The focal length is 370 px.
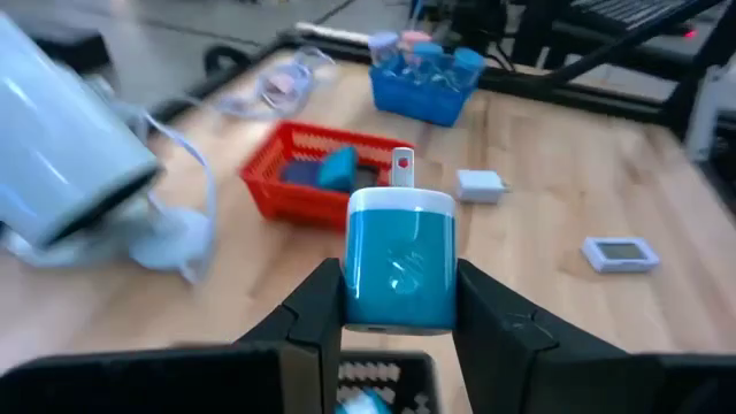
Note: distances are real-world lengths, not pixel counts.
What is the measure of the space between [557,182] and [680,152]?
0.27m

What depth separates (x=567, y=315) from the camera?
0.32 meters

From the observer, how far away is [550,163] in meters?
0.51

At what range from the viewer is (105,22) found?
10.053 feet

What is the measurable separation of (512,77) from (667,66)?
39.2 centimetres

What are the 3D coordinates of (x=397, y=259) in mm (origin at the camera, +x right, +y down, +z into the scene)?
(6, 12, 90)

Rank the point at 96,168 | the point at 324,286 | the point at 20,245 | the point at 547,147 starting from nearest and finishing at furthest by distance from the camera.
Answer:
the point at 324,286 → the point at 96,168 → the point at 20,245 → the point at 547,147

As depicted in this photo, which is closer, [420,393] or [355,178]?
[420,393]

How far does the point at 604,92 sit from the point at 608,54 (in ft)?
0.30

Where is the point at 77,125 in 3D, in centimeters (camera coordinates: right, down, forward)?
(-20.3, -5.9, 25.5)

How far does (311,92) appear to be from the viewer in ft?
1.99

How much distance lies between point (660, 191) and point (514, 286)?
30.5cm

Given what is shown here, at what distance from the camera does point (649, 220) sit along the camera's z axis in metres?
0.44

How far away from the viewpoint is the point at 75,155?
0.813ft

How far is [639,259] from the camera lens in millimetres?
368

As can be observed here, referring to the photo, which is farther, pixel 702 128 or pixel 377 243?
pixel 702 128

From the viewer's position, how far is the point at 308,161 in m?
0.42

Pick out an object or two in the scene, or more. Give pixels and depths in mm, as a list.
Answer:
- black tray (380, 385): 219 mm
